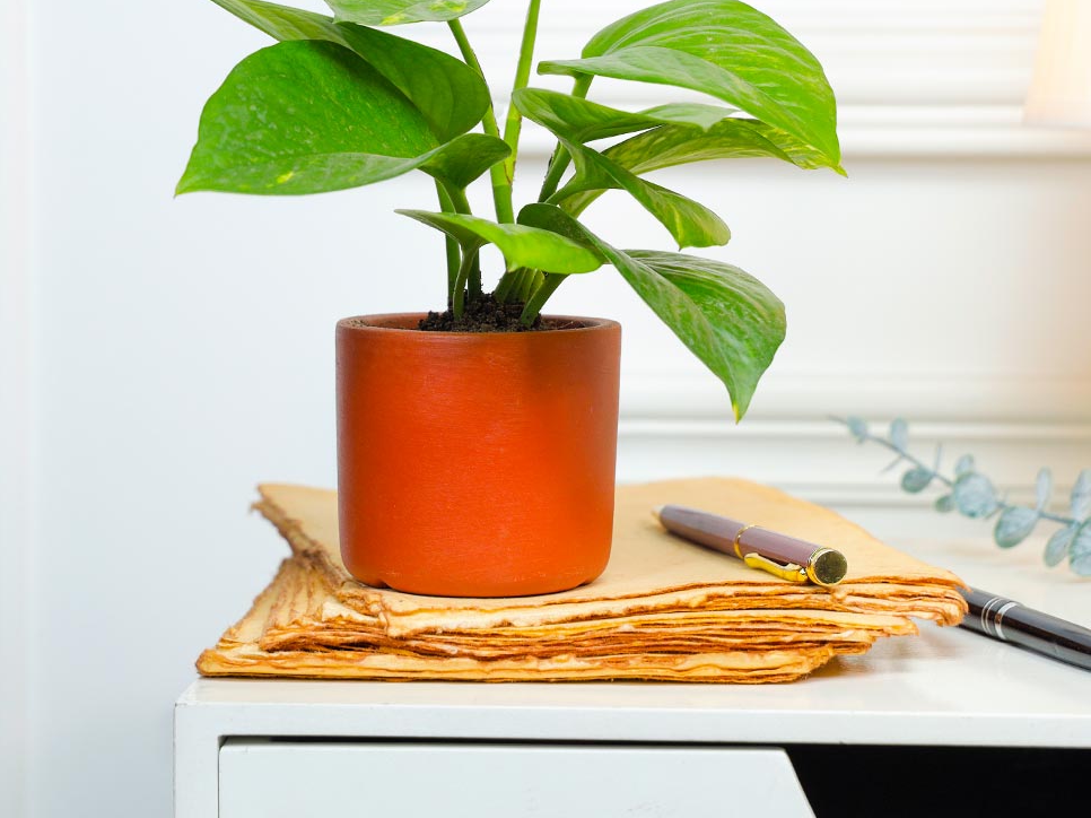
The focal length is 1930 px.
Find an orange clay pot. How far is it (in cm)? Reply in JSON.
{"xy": [477, 455], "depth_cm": 64.2}
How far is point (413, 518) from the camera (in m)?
0.65
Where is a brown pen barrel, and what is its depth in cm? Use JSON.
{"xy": [703, 528], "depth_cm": 72.0}
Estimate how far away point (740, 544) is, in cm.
69.0
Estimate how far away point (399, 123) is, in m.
0.64
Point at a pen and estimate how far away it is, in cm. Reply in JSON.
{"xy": [757, 546], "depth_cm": 68.0}
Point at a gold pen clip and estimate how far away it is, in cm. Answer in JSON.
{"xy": [777, 568], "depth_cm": 66.5}
